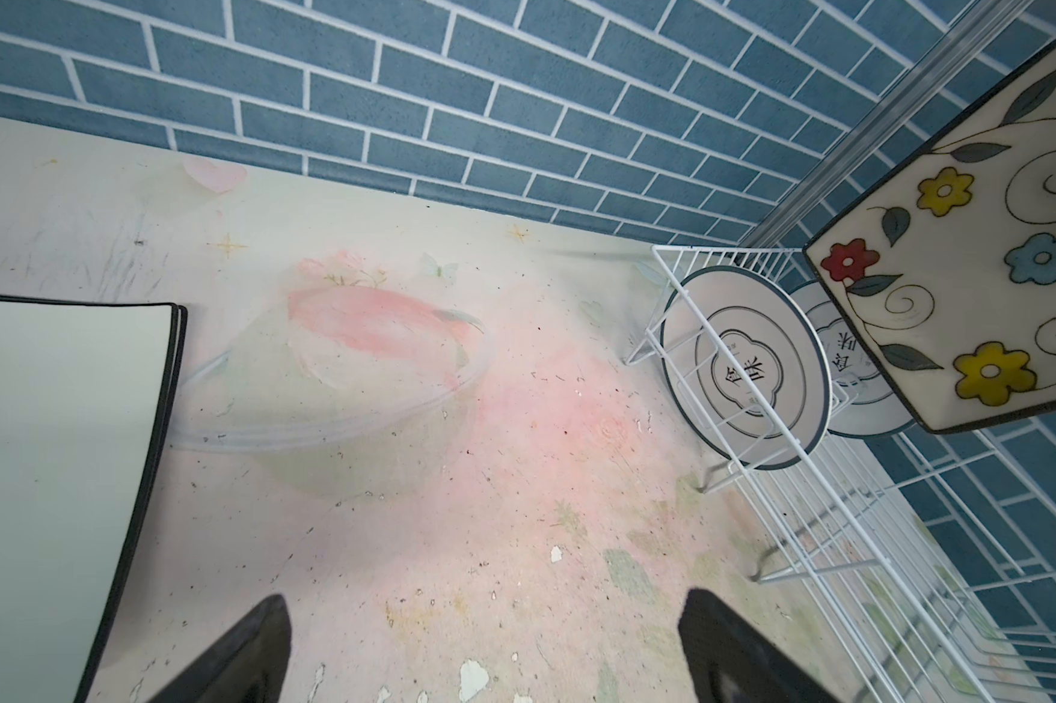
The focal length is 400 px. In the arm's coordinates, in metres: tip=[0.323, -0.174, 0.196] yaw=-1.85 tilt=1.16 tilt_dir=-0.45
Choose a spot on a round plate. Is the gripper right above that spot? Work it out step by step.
Round plate: at (755, 316)
Going straight down, the gripper lands at: (359, 672)
Gap right in the picture ≈ 0.270 m
Gap up in the picture ≈ 0.230 m
Picture right, in the arm's axes = (cos(yaw), sin(yaw)) = (cos(-1.85), sin(-1.85)) = (-0.276, -0.961)
Picture up, in the arm's axes = (-sin(yaw), cos(yaw)) = (0.961, -0.276)
Move = gap right * picture right + gap up * picture up = 0.270 * (-0.276, -0.961) + 0.230 * (0.961, -0.276) = (0.147, -0.323) m
Goal = tip + move = (0.323, -0.174) + (0.147, -0.323) = (0.470, -0.497) m
Length of the move = sqrt(0.147^2 + (-0.323)^2) = 0.355 m
Lined up (within 0.02 m)? 0.355 >= 0.02, so no
